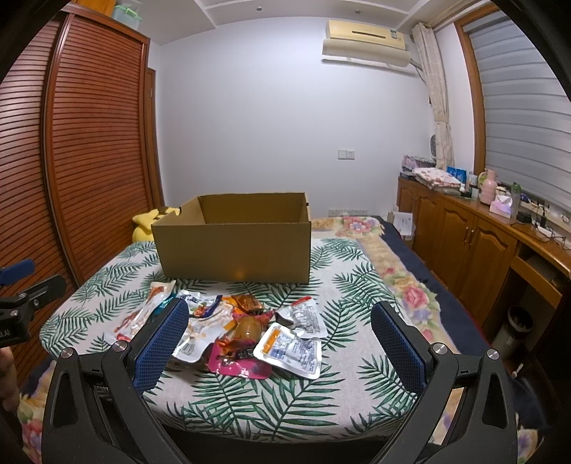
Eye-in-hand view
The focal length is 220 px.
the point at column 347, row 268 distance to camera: 0.454 m.
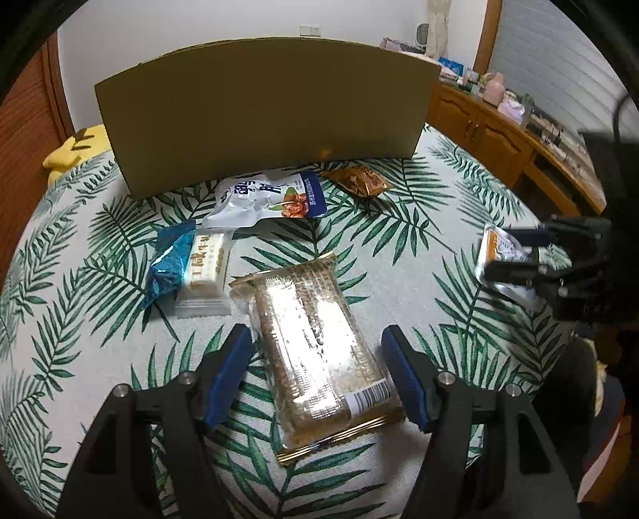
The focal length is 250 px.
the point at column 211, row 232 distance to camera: 0.152 m.
